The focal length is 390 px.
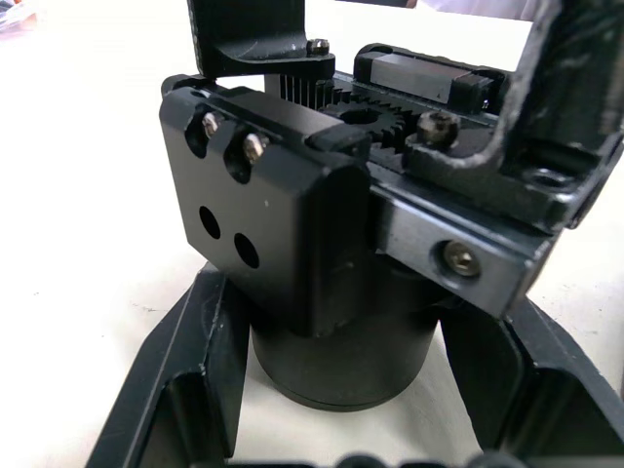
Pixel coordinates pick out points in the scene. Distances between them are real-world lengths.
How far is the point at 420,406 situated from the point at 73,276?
0.355ft

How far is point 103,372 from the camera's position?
94 millimetres

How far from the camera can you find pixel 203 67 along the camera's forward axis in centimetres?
7.6

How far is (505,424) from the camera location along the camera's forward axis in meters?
0.064

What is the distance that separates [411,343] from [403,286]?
0.019 metres

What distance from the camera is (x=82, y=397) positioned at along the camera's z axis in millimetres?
89

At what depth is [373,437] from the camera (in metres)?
0.084

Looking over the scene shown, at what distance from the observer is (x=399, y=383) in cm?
9.1

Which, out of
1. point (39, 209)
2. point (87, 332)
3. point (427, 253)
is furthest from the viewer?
point (39, 209)

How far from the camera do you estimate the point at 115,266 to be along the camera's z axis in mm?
123

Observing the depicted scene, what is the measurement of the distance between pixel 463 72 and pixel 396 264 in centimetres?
3.8

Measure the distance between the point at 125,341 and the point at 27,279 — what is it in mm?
44

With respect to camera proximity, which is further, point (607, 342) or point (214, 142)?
point (607, 342)

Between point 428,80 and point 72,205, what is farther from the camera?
point 72,205

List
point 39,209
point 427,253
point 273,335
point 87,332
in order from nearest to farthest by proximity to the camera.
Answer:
point 427,253 → point 273,335 → point 87,332 → point 39,209

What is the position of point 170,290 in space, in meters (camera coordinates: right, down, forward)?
(-0.041, 0.020, 0.116)

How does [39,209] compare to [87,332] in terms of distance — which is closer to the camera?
[87,332]

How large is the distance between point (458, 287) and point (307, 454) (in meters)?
0.054

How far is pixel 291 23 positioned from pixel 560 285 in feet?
0.382

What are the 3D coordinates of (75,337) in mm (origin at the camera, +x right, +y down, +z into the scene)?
(-62, 30, 101)

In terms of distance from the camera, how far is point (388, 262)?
2.41 inches

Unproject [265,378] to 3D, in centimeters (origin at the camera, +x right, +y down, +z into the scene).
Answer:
(-1.0, 3.7, 9.2)

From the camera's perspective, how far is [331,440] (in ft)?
0.274
